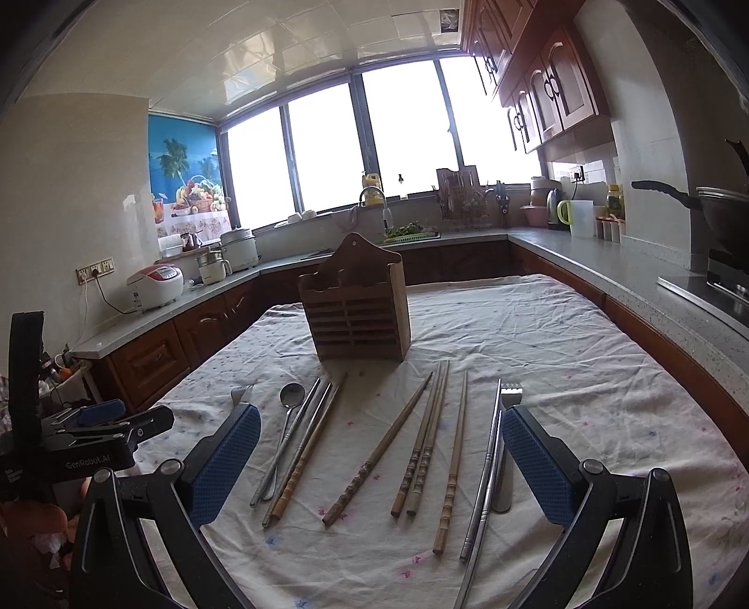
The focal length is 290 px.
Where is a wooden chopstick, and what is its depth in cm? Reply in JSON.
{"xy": [365, 470], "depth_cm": 22.6}
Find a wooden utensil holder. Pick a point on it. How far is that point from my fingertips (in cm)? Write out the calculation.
Where the fingertips would meet: pixel (383, 401), depth ~ 12.9 cm
Wooden utensil holder: pixel (355, 303), depth ~ 40.1 cm
Ahead = object depth - fingertip depth = 40.1 - 12.9 = 27.2 cm
Right of the fingertips ~ -3.7 cm
Down from the fingertips ~ -6.2 cm
Straight-line distance = sqrt(ahead**2 + right**2 + down**2) = sqrt(27.2**2 + (-3.7)**2 + (-6.2)**2) = 28.1 cm
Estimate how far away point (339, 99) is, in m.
1.81
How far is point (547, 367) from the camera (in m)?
0.32
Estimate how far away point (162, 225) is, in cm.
150.4
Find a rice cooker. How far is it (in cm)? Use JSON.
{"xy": [154, 286], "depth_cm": 107.3}
